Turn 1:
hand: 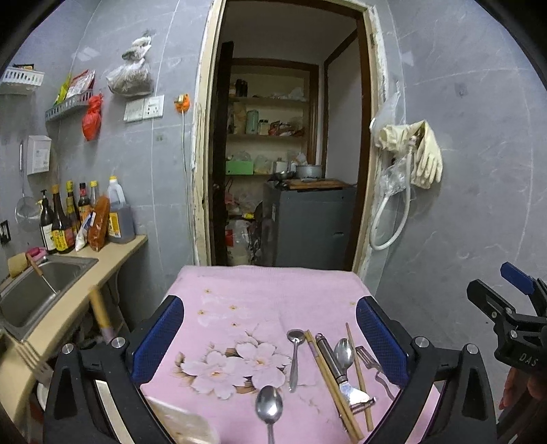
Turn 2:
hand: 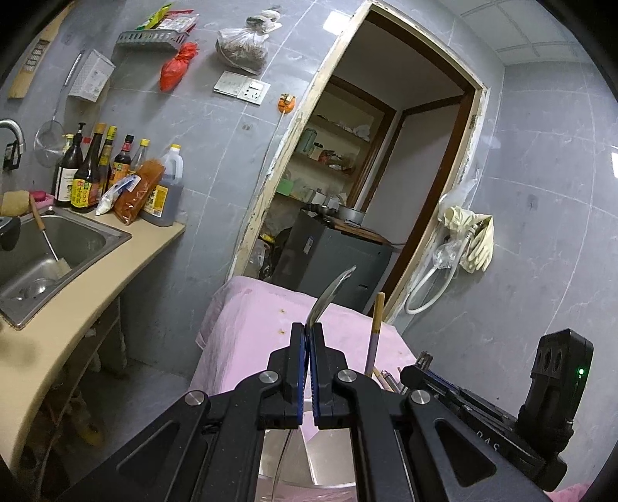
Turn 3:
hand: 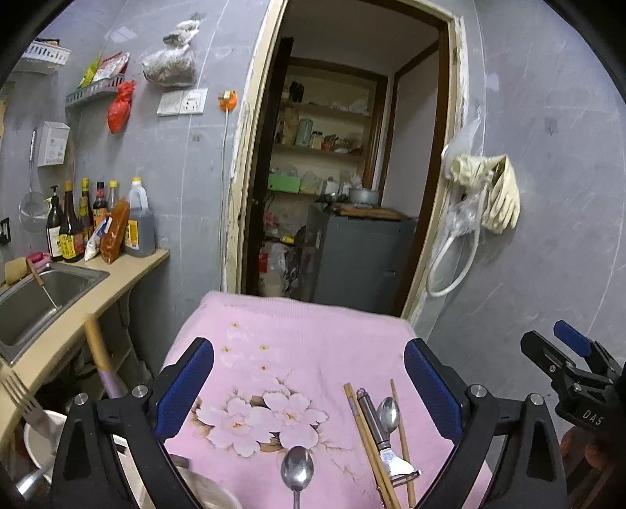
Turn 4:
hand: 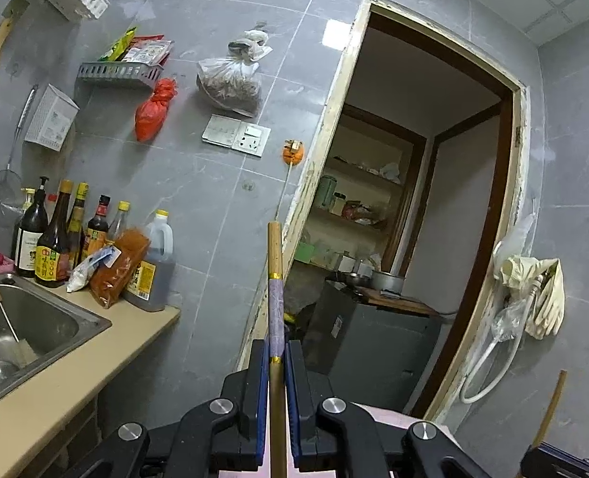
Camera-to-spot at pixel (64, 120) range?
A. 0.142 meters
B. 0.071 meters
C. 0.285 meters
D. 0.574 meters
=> D
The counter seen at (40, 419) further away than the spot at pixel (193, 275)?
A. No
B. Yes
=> A
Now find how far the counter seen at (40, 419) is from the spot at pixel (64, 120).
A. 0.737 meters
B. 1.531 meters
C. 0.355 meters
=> A
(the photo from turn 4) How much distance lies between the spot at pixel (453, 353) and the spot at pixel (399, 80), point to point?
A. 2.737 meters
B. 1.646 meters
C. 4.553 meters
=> B
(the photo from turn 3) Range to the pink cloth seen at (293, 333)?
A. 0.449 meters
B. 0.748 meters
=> A
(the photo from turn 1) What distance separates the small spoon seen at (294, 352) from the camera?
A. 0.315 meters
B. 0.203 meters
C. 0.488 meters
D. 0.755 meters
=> A
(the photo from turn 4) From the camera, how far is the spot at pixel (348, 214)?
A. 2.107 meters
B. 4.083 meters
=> A
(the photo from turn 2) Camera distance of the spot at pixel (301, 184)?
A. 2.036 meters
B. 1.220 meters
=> A
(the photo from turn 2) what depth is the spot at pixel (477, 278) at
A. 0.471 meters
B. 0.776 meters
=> B
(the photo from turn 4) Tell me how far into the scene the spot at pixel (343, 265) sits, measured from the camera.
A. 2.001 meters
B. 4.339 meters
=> A
